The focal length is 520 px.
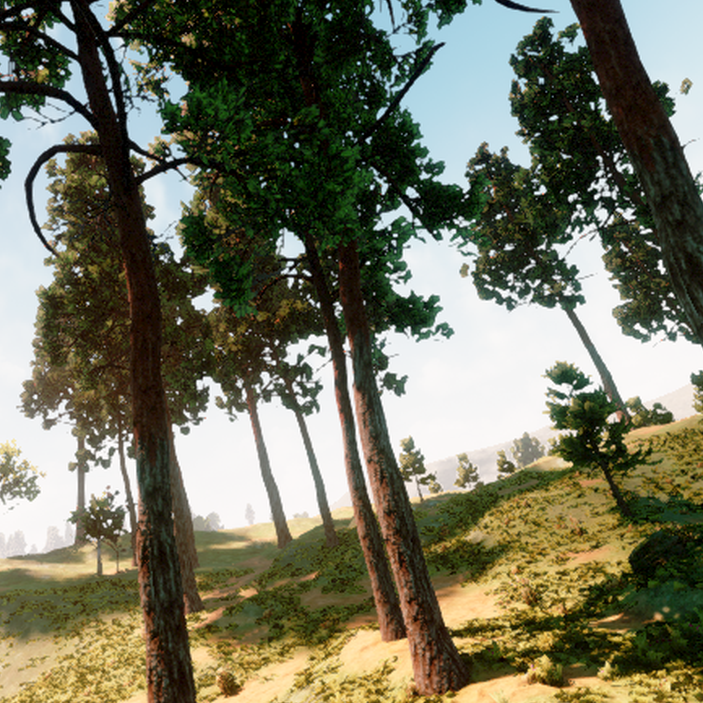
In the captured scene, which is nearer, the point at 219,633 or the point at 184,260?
the point at 219,633

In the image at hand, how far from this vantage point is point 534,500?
88.0 ft

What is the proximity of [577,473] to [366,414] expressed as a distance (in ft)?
66.3

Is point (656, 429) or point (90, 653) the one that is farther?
point (656, 429)

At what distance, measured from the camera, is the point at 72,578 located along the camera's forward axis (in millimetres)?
34895

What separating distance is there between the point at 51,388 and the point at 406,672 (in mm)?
56219

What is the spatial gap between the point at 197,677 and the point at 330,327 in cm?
1252

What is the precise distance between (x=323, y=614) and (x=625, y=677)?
1216 cm

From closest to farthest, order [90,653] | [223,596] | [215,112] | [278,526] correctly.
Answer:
[215,112]
[90,653]
[223,596]
[278,526]

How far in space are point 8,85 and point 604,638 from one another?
1544cm

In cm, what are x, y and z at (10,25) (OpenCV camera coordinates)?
(-549, -523, 767)

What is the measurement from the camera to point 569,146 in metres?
37.7

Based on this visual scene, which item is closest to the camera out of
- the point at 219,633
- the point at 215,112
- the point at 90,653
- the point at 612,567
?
the point at 215,112

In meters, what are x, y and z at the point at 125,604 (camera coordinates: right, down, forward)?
(-13.39, 14.87, 29.37)

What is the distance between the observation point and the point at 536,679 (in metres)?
10.1

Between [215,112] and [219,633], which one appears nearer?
[215,112]

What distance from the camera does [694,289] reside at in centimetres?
731

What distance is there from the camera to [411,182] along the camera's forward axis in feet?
50.1

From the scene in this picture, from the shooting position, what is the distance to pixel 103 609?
28466 mm

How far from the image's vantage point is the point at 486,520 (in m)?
26.8

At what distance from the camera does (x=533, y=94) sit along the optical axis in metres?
37.5

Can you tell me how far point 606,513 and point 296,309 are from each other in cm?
2080

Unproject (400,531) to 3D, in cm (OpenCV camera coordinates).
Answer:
(98, 396, 1168)
